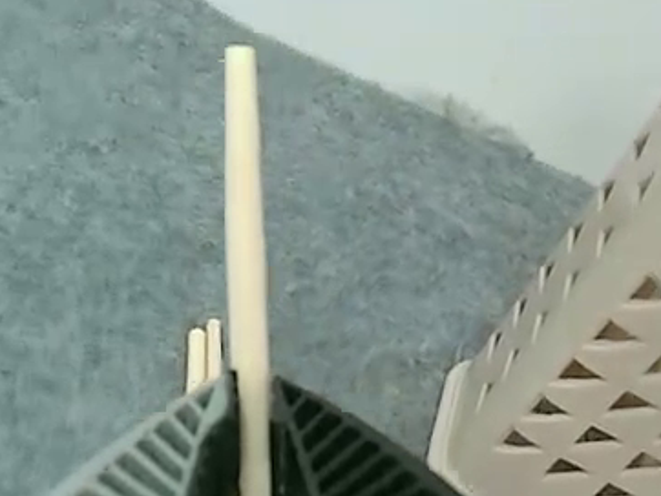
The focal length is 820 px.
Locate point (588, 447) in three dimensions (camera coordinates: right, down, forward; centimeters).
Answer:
(7.1, 5.5, 22.6)

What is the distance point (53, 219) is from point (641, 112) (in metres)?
0.295

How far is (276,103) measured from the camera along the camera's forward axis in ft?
1.247

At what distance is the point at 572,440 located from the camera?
226mm

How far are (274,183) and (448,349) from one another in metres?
0.098

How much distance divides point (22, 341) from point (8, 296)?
0.057 feet

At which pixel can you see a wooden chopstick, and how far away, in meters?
[241,192], 0.158 meters

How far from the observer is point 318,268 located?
1.026 ft

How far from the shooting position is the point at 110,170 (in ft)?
1.007

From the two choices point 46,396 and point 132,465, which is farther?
point 46,396

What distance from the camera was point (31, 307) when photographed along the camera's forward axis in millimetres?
251

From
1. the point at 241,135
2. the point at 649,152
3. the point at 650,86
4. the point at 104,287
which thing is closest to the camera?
the point at 241,135

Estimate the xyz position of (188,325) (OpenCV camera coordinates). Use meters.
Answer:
(-0.046, 0.025, 0.270)

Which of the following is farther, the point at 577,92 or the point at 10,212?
the point at 577,92

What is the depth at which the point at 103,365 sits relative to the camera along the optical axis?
0.811ft

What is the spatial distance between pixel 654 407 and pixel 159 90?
23.6 cm

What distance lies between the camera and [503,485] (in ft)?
0.800

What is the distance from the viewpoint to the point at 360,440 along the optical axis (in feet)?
0.357
